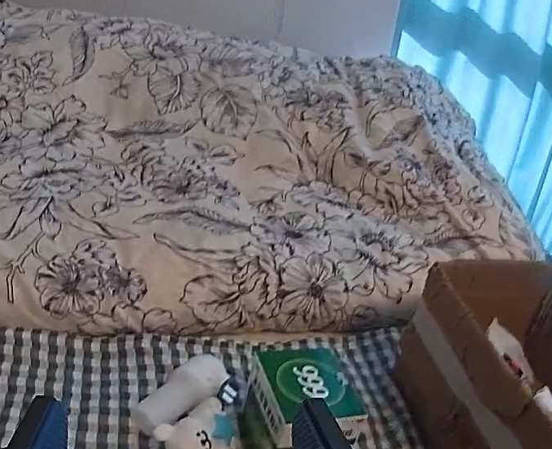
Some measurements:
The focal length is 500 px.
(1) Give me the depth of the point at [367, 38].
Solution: 1.317m or so.
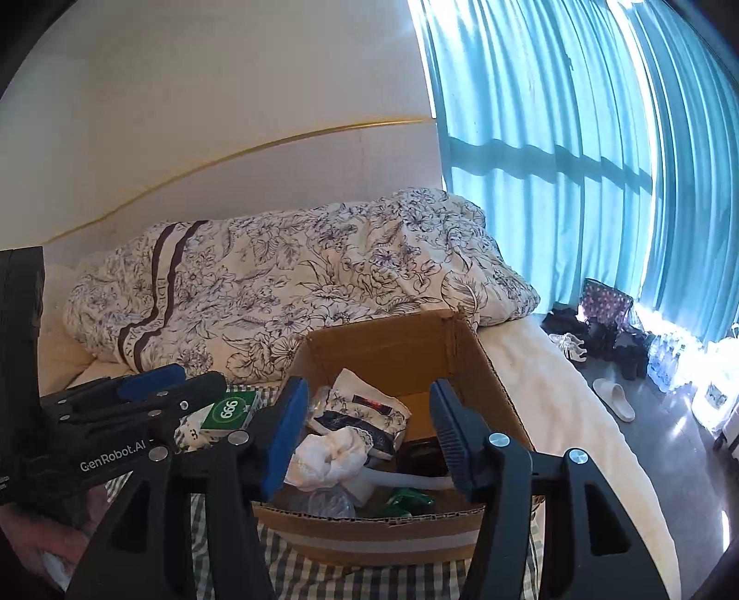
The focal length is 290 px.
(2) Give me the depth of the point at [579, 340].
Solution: 1.230m or so.
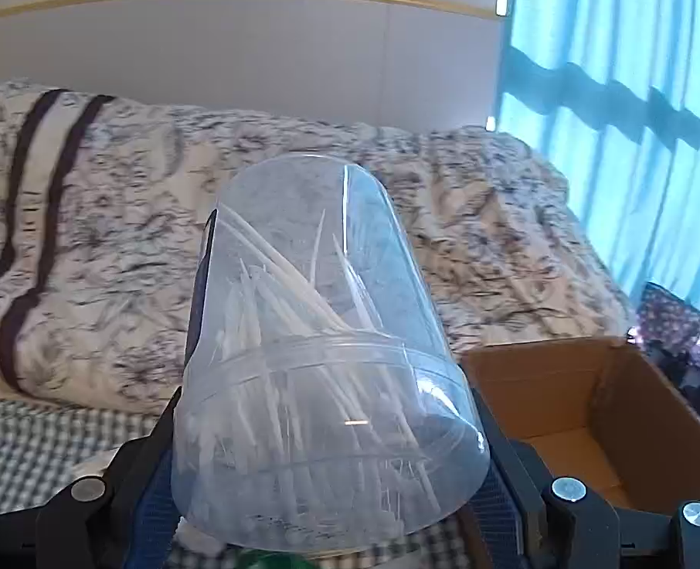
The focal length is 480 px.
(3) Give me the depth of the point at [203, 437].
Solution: 0.082m or so.
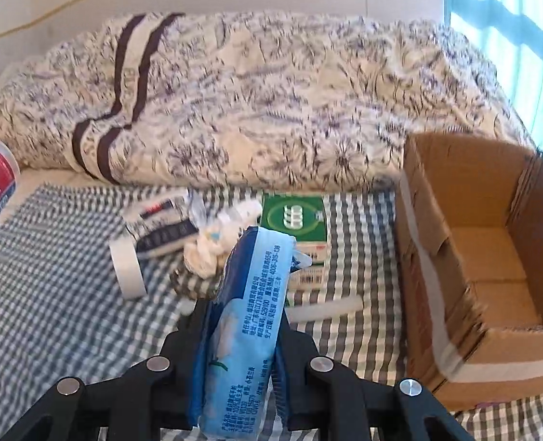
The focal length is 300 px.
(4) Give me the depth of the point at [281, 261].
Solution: 0.102m or so.
